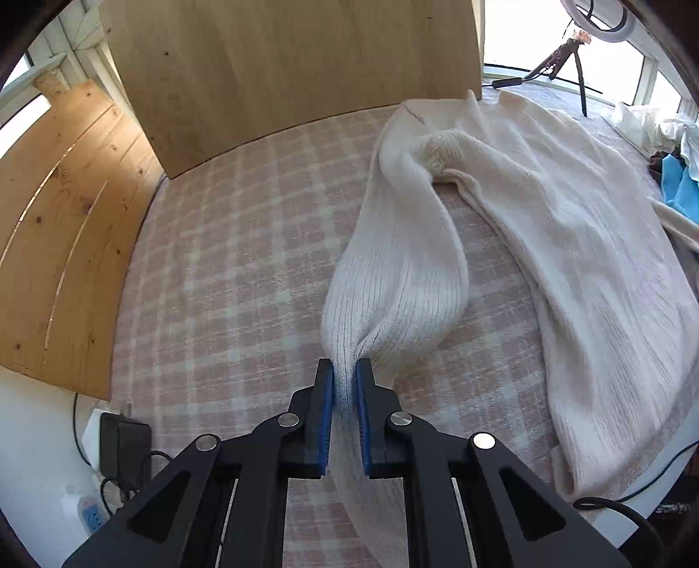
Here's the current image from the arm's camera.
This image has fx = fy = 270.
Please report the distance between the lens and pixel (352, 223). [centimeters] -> 23.6 cm.
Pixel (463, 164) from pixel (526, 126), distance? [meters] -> 0.198 m.
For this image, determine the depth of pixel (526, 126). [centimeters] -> 27.6 cm.
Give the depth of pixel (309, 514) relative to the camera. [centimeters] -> 14.1 cm.
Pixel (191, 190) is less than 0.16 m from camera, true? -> No.
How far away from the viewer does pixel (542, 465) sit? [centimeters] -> 13.1 cm.
